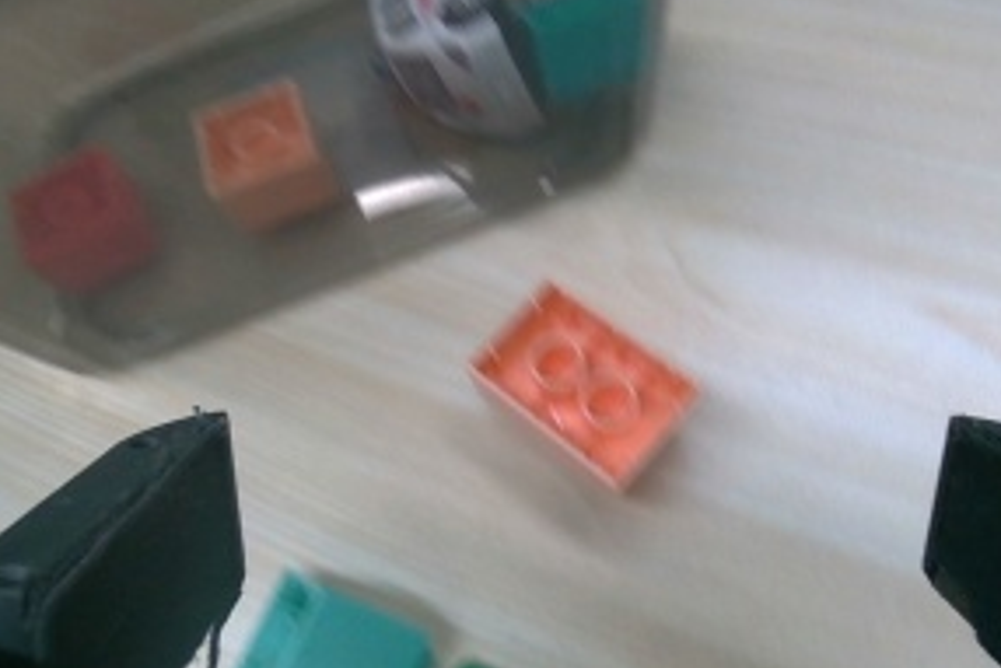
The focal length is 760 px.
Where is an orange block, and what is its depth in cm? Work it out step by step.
Position in the image: (572, 375)
Edges: (510, 325), (663, 443)
Apparent size = sqrt((663 - 510)**2 + (443 - 325)**2) = 193 px
Physical size ~ 4.8 cm
Distance = focal length * physical size / apparent size = 760 * 4.8 / 193 = 18.9 cm
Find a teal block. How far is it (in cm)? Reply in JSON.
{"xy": [337, 662], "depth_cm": 16.2}
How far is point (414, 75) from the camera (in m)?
0.162
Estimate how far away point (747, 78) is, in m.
0.234
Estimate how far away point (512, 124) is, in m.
0.189
